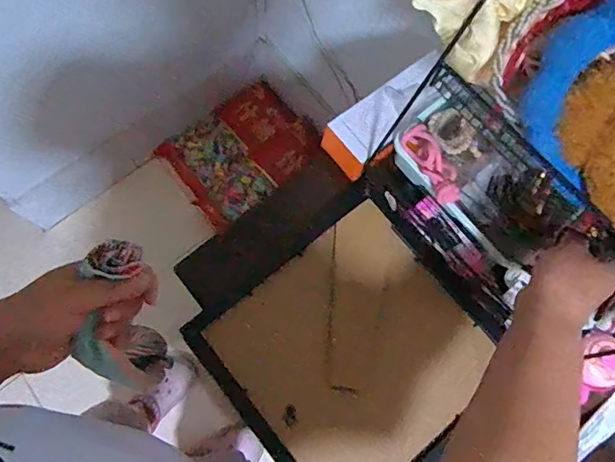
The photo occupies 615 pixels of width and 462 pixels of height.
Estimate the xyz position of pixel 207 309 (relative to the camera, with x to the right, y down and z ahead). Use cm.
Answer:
(-11.1, 8.6, 53.4)

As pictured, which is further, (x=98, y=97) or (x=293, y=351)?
(x=98, y=97)

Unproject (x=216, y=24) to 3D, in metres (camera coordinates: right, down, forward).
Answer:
(-0.207, -0.467, 1.063)

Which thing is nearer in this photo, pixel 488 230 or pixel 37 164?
pixel 488 230

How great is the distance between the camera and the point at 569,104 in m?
0.340

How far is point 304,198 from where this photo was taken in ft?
1.847

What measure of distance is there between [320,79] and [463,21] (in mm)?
836

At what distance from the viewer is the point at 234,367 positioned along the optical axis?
531mm

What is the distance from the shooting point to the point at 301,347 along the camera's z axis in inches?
21.48

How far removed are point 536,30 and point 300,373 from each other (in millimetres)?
397

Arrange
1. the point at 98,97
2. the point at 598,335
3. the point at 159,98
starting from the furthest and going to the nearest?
the point at 159,98
the point at 98,97
the point at 598,335

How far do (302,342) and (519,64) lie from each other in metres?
0.350

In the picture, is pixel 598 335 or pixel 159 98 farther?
pixel 159 98

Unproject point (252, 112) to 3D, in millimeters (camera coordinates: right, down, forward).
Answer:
(-148, -315, 1259)

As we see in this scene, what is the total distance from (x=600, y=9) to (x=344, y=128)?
278 mm

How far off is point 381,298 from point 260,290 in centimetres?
13.8

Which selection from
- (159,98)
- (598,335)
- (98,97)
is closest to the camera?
(598,335)

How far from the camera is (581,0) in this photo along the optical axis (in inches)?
12.80

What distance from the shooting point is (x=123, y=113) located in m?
1.100

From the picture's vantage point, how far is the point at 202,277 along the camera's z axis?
0.539 m

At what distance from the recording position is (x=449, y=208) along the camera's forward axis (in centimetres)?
52.4

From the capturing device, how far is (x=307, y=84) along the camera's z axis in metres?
1.187

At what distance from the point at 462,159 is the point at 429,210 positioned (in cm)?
6.6
